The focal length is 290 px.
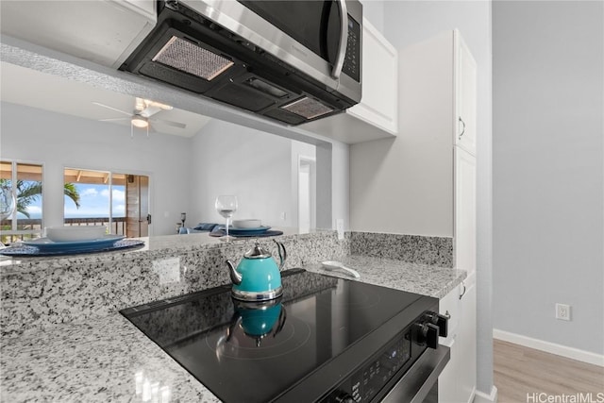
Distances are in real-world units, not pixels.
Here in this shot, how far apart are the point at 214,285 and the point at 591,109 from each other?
9.46ft

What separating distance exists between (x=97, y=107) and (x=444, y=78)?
256 inches

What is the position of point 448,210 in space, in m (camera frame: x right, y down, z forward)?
(0.72, 0.05, 1.41)

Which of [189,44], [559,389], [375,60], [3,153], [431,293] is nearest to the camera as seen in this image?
[189,44]

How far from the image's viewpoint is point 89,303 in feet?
2.47

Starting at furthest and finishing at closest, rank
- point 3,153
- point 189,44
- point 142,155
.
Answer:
point 142,155, point 3,153, point 189,44

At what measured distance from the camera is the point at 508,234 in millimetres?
2500

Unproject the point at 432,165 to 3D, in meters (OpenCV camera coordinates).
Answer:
(0.66, -0.18, 1.46)

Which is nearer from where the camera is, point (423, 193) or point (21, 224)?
point (423, 193)

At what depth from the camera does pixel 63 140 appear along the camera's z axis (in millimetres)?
5824

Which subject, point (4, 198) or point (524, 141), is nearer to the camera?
point (4, 198)

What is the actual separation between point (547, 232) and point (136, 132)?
303 inches

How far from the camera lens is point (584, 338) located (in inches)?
84.4

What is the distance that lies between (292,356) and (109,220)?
7692 millimetres

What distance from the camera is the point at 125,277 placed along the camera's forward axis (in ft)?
2.70

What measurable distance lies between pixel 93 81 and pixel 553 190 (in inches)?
118

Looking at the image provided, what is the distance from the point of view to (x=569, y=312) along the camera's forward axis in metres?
2.21

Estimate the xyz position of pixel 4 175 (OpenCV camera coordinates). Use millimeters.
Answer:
(-5457, -484, 5254)

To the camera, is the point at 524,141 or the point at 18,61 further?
the point at 524,141

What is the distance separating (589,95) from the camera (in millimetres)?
2150

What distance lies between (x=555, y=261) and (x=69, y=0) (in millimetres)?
3111

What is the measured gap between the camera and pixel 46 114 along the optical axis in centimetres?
561

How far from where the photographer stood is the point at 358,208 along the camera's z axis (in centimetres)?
175
